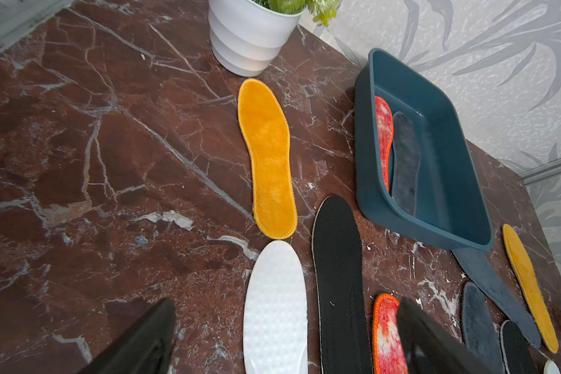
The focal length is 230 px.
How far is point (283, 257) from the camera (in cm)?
27.7
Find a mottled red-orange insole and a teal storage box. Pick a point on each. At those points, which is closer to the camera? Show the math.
Mottled red-orange insole: at (390, 366), depth ≈ 27.9 cm
Teal storage box: at (449, 223), depth ≈ 43.7 cm
Depths: 27.9 < 43.7
Answer: mottled red-orange insole
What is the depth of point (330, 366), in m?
0.248
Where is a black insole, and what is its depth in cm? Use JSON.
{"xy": [336, 239], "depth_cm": 31.8}
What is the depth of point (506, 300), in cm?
43.2
